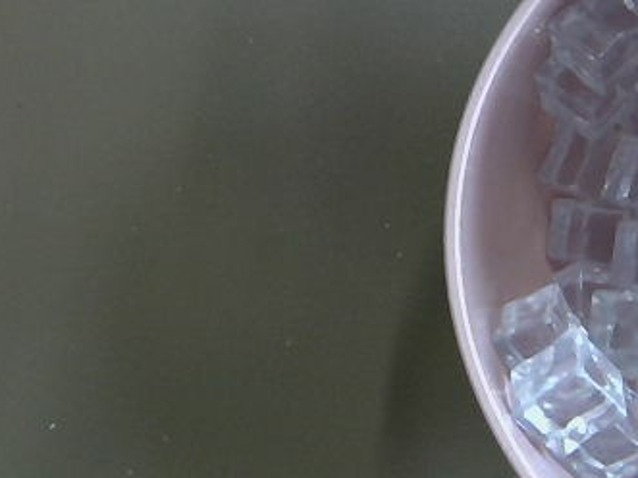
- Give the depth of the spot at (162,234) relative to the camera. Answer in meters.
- That's 0.323 m.
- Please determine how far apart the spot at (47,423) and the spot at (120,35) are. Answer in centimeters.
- Looks like 14.2 cm.
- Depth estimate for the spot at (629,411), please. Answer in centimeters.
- Around 25.5 cm.
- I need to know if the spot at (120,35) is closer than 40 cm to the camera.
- Yes
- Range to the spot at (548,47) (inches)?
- It's 10.2 in away.
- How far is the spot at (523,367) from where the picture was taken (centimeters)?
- The depth is 25.2 cm.
